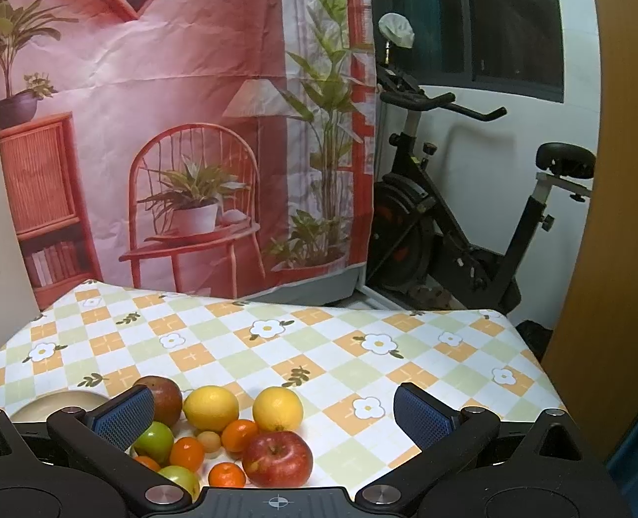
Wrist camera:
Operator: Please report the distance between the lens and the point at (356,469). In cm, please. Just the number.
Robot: 34.4
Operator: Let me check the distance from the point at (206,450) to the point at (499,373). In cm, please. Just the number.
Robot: 42.4
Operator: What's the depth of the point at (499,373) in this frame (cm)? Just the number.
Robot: 49.2
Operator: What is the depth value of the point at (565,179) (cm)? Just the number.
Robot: 95.6
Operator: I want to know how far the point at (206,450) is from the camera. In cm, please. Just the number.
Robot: 34.4
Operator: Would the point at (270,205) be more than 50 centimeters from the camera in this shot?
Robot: Yep.
